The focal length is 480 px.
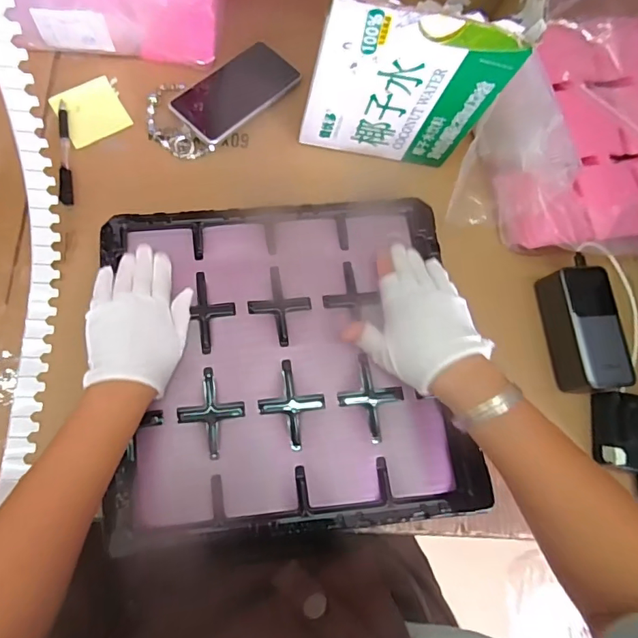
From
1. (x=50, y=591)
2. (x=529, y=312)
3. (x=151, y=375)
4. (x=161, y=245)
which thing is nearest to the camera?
(x=50, y=591)

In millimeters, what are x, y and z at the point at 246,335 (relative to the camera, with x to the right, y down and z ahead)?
(-78, 17, 498)

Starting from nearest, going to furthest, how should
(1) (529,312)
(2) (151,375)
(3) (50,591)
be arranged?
1. (3) (50,591)
2. (2) (151,375)
3. (1) (529,312)

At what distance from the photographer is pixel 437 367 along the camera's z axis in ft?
1.502

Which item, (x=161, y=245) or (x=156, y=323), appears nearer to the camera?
(x=156, y=323)

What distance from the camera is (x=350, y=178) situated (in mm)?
621

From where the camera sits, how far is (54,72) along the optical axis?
0.541 metres

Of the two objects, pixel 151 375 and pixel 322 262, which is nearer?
pixel 151 375

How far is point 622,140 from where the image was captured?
2.051ft

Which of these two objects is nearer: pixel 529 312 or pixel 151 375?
pixel 151 375

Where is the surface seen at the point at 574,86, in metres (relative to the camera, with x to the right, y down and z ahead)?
(0.309, -0.286, 0.623)

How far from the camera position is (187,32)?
53.0cm

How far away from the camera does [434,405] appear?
51.6 cm

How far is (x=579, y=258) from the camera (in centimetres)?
58.1

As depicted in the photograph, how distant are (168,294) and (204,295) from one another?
4.4cm

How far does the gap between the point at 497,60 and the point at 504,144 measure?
4.71 inches

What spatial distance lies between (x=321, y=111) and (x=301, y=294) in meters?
0.206

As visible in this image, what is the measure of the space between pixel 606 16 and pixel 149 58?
0.570 meters

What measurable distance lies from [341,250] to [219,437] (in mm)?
243

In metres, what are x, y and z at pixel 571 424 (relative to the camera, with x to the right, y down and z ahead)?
(0.271, 0.114, 0.571)

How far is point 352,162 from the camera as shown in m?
0.613

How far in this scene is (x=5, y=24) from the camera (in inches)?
13.37

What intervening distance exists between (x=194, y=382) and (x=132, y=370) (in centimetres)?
7.2
